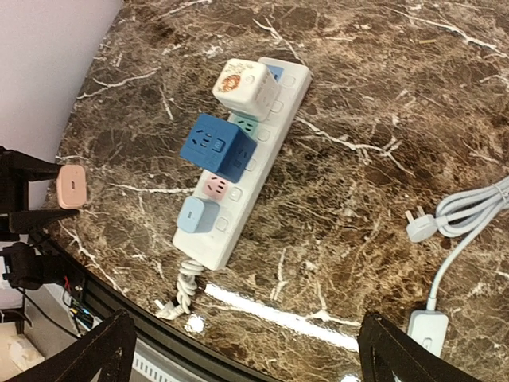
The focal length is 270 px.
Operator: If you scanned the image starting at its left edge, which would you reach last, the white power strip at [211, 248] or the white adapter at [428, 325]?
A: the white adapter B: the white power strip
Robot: A
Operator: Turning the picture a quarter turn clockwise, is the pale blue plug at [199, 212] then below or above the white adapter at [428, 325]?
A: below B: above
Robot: B
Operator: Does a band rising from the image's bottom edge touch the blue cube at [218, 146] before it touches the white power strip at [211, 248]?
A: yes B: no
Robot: B
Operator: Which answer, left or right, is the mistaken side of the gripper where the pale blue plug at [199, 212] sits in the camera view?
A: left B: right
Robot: B
